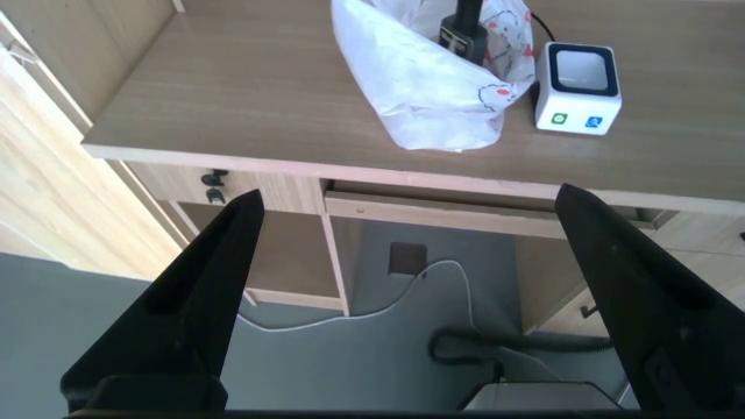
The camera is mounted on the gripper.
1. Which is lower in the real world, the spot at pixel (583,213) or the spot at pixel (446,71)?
It's the spot at pixel (446,71).
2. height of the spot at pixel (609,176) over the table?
Its height is 0.0 inches.
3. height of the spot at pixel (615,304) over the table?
Its height is 11.1 inches.
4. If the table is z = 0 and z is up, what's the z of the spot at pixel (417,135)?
It's 1.5 inches up.
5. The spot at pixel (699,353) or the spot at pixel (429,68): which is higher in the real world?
It's the spot at pixel (699,353).
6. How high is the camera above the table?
The camera is at 14.8 inches.
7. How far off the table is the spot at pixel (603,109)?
It's 1.8 inches up.
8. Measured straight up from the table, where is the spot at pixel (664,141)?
It's 0.0 inches up.
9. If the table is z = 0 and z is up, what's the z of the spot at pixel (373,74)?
It's 4.0 inches up.
